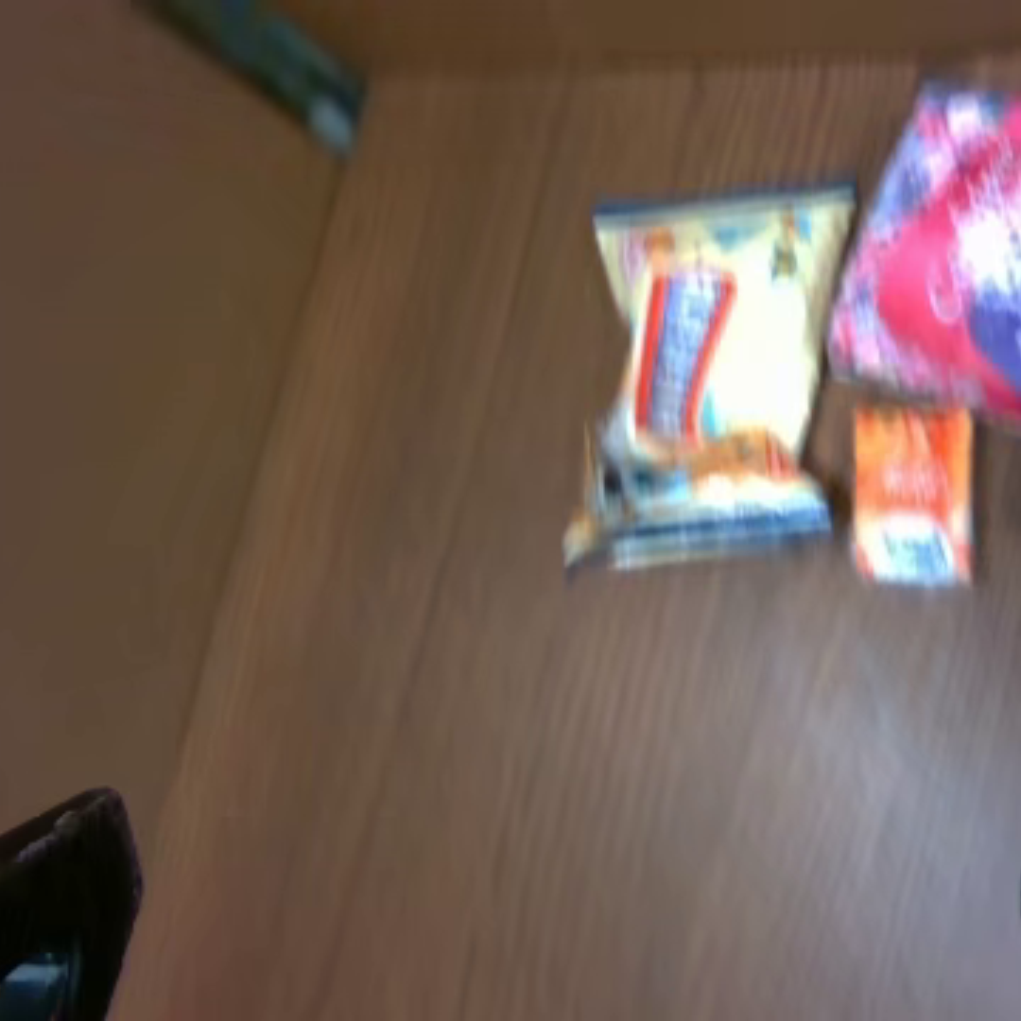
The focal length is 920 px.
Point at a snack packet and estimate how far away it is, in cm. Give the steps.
Pixel: (718, 268)
Opposite edges: (695, 557), (721, 201)
Span in the image = √((721 - 695)² + (557 - 201)²) = 357 px
True span ≈ 18.6 cm
Depth = focal length × true span / span in the image = 920 × 18.6 / 357 = 47.9 cm
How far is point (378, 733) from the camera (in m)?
0.549
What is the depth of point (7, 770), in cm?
52.7
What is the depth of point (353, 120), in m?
0.653
